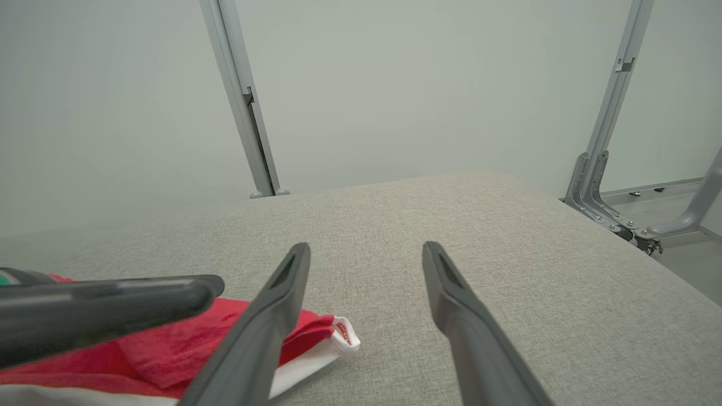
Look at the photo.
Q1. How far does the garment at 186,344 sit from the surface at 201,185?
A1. 70.6 centimeters.

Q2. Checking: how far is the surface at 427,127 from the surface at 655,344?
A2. 68.7 centimeters.

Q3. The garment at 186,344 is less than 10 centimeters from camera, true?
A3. No.

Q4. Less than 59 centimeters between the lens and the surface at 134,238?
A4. Yes.

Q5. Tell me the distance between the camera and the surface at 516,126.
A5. 81.0 centimeters.

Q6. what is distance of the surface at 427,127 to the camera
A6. 77.4 centimeters.

